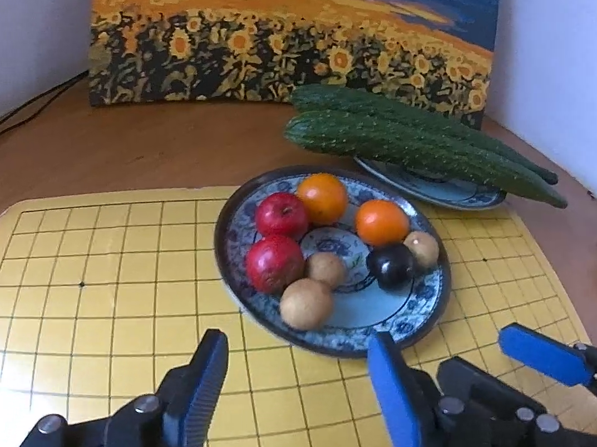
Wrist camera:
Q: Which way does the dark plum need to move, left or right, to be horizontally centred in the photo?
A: Left
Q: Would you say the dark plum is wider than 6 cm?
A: No
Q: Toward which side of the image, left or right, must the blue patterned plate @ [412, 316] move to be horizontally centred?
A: Left
